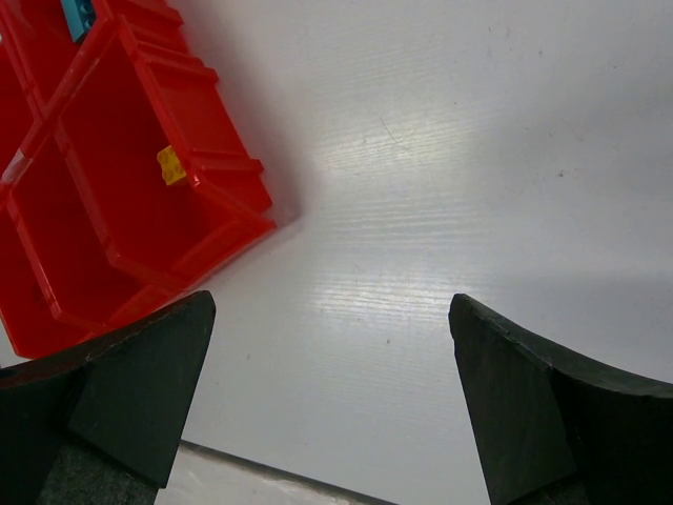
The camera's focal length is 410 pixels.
- Please report the distance between the lens and the spot at pixel (36, 142).
- I'd estimate 35.5 cm.
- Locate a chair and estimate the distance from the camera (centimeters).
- The camera can't see the chair from here.
- Please report the distance between the lens and the tray @ (117, 201).
- The depth is 34.3 cm.
